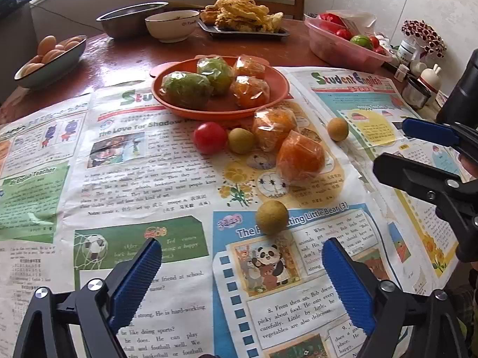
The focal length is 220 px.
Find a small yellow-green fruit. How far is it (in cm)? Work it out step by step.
Location: (272, 216)
Endpoints: (258, 226), (286, 208)
Apparent span = √((286 - 258)² + (226 - 208)²) = 33 px
True span ≈ 2.2 cm
Depth = focal length · true span / apparent span = 220 · 2.2 / 33 = 14.7 cm
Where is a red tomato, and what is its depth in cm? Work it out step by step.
Location: (208, 137)
Endpoints: (195, 145), (224, 130)
Apparent span = √((224 - 195)² + (145 - 130)²) = 33 px
True span ≈ 2.8 cm
Depth = focal length · true span / apparent span = 220 · 2.8 / 33 = 18.7 cm
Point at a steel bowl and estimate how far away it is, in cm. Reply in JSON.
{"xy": [121, 24], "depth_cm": 32.0}
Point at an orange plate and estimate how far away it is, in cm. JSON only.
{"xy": [226, 104], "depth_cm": 22.5}
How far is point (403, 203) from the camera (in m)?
0.18
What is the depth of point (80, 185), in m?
0.15
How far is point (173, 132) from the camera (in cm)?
19.5
